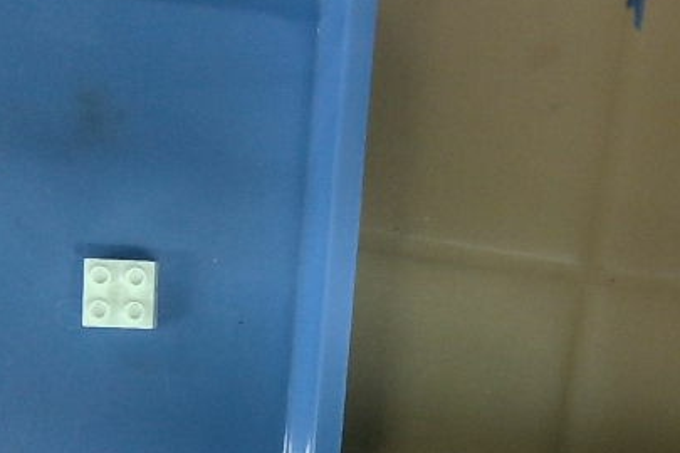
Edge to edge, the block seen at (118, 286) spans 35 millimetres.
